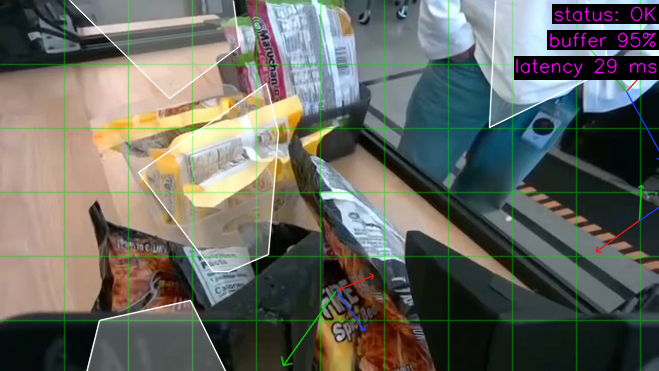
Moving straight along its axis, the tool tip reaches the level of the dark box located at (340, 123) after 292 millimetres.
